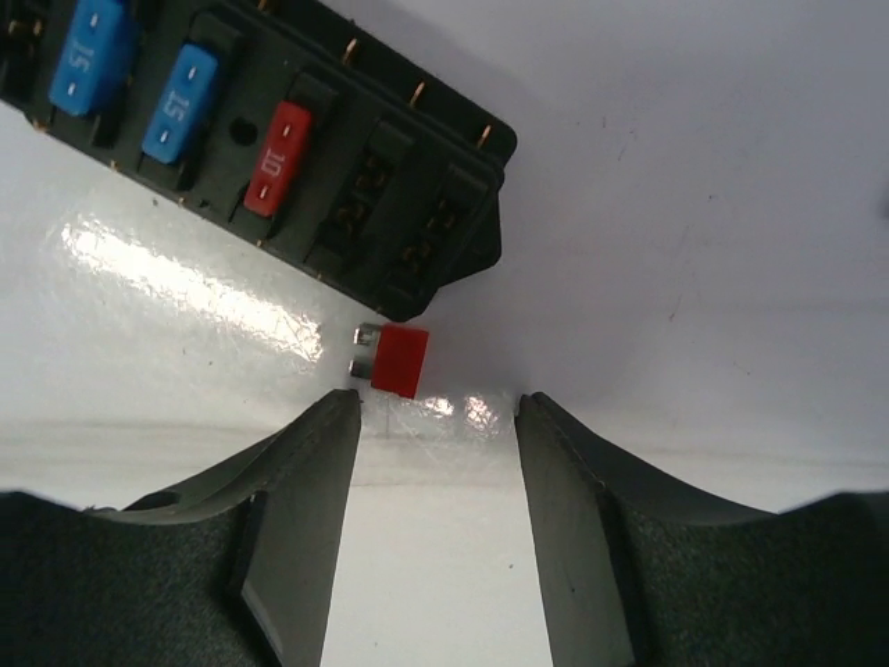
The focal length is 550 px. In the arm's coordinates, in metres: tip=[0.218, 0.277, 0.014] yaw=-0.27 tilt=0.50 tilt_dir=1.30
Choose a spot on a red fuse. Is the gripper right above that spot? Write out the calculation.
Red fuse: pixel (285, 146)
Spot straight below the gripper: (428, 394)
Offset right in the picture: about -0.022 m
Offset up in the picture: about 0.068 m
Picture right, in the arm's axes = (cos(yaw), sin(yaw)) = (cos(-0.27), sin(-0.27)) = (0.964, -0.267)
Picture up, in the arm's axes = (-sin(yaw), cos(yaw)) = (0.267, 0.964)
Move = offset right * picture right + offset up * picture up = -0.022 * (0.964, -0.267) + 0.068 * (0.267, 0.964) = (-0.003, 0.071) m
Target = tip + move = (0.218, 0.277) + (-0.003, 0.071) = (0.215, 0.348) m
Length of the move = sqrt((-0.003)^2 + 0.071^2) = 0.071 m
Lined up (within 0.02 m)? 0.071 >= 0.02, so no
